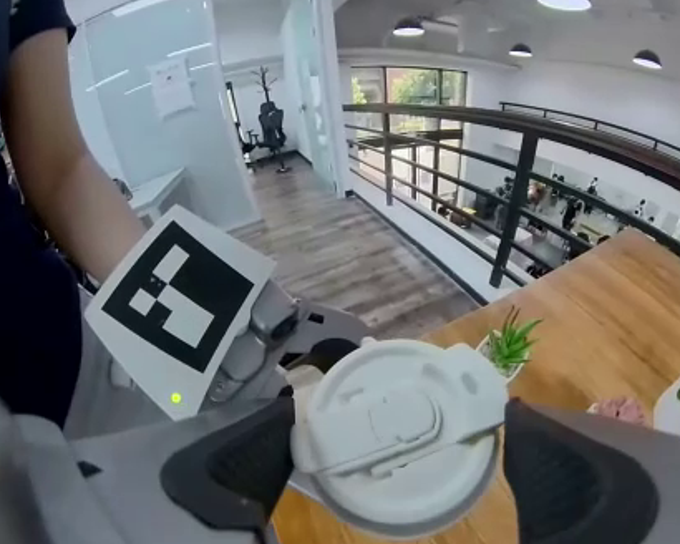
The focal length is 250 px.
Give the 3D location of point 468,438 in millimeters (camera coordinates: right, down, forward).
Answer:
(45, 63, 74)

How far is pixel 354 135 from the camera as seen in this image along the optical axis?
8.979 ft

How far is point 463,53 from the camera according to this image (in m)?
3.468

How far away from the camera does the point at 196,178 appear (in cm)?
216.1

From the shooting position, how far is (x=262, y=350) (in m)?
0.131

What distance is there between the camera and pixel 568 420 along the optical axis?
42 millimetres

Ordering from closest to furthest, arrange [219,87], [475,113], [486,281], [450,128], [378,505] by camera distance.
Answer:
[378,505], [475,113], [486,281], [219,87], [450,128]

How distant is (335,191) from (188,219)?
2740 mm

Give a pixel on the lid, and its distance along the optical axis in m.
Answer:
(390,425), 0.083 m

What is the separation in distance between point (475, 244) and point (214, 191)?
2256 mm

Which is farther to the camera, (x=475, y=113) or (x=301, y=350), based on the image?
(x=475, y=113)

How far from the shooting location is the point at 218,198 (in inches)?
90.87

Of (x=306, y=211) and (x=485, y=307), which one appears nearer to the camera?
(x=485, y=307)

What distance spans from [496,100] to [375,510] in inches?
254.23

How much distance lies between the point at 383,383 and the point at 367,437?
22 millimetres

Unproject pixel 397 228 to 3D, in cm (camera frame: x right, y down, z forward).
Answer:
(44.5, -35.2, 193.5)

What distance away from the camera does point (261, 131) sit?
4024 mm

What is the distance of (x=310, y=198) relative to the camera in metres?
2.756
